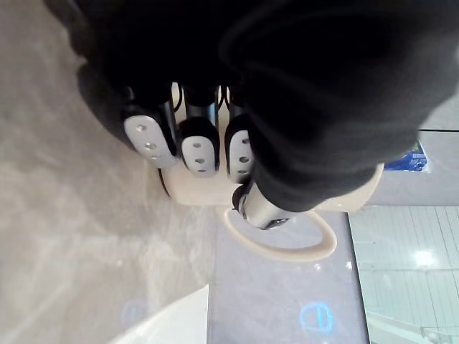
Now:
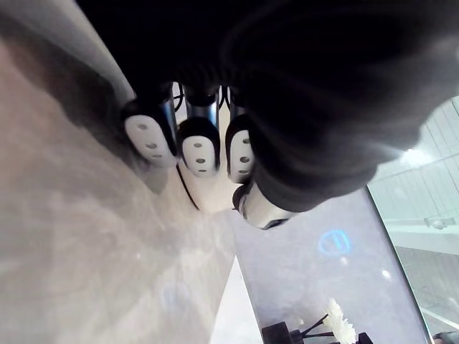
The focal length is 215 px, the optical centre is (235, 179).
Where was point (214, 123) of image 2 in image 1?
on the gripper
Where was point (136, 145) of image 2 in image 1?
on the gripper
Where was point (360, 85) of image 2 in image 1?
on the gripper
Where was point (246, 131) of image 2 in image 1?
on the gripper
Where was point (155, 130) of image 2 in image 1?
on the gripper
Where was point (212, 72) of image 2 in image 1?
on the gripper
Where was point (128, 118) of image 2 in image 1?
on the gripper
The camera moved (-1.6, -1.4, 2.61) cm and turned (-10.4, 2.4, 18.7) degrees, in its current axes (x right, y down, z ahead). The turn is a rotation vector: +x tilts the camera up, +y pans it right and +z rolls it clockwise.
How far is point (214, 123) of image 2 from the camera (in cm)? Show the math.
Match in image 1: it moves with the camera, so can't triangulate
Depth by eye ≈ 10.5 cm
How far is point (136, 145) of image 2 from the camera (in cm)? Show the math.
Match in image 1: it moves with the camera, so can't triangulate
Depth by eye ≈ 9.7 cm
